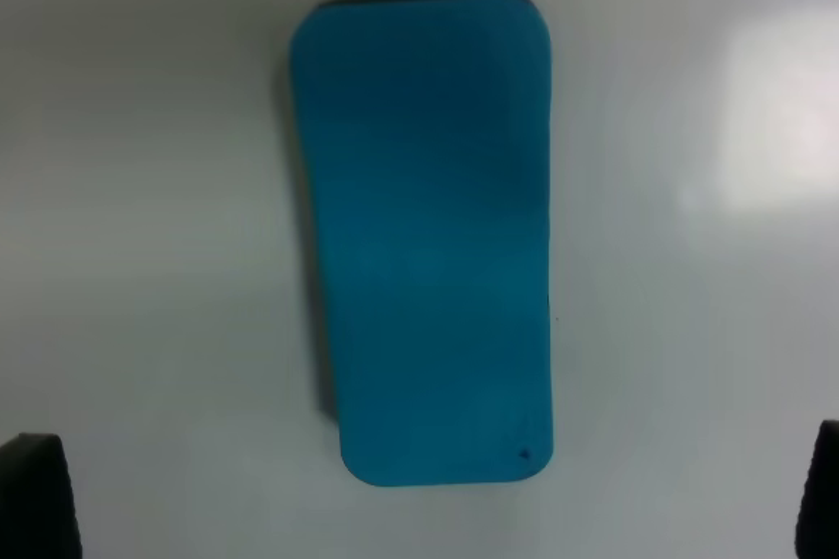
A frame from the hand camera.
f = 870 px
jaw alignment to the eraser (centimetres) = left: 0.1, up: 1.5
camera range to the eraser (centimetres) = 18.6
